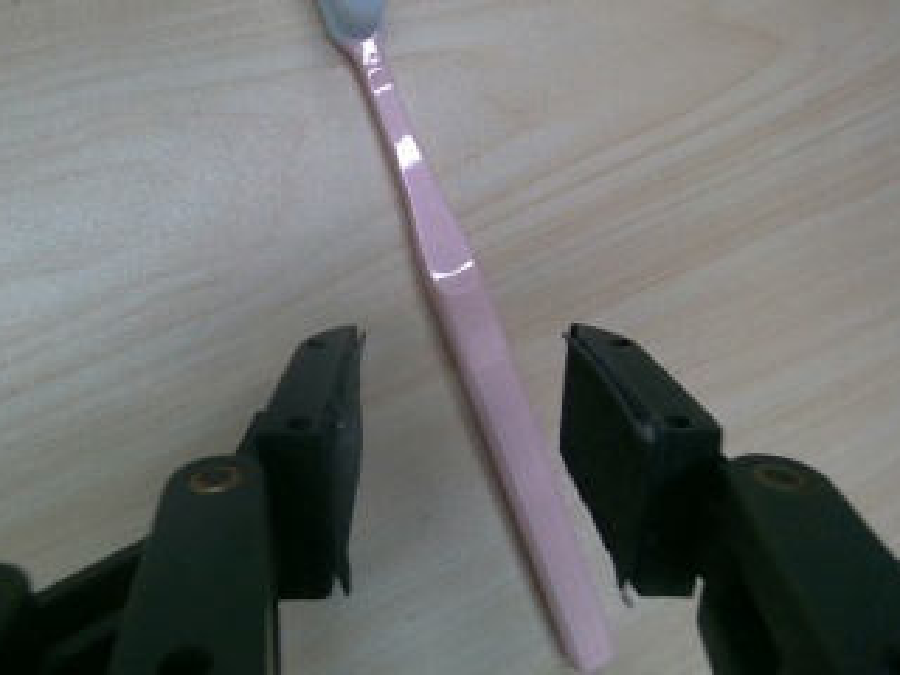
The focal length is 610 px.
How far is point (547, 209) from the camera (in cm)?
14.9
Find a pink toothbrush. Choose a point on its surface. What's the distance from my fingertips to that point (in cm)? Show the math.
Where the fingertips would meet: at (461, 373), depth ≈ 11.2 cm
Pink toothbrush: at (471, 319), depth ≈ 14.4 cm
Forward = object depth - fingertip depth = 14.4 - 11.2 = 3.2 cm
Right of the fingertips ≈ 0.5 cm
Down from the fingertips ≈ -1.1 cm
Straight-line distance = √(forward² + right² + down²) = √(3.2² + 0.5² + (-1.1)²) = 3.4 cm
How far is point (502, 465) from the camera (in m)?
0.149
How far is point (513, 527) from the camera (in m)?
0.151
